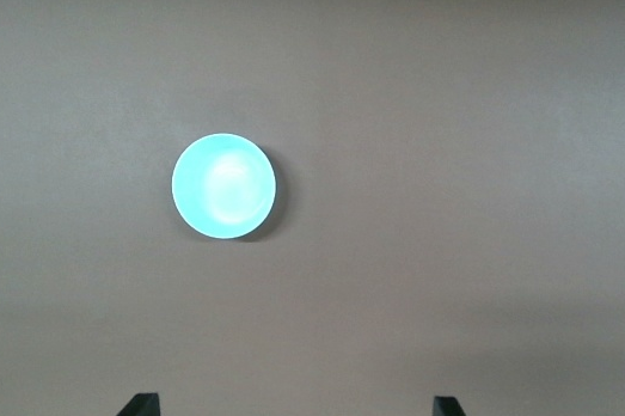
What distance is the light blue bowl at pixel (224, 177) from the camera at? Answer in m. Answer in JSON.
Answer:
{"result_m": 0.561}
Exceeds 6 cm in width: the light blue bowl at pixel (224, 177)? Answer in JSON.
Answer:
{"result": true}
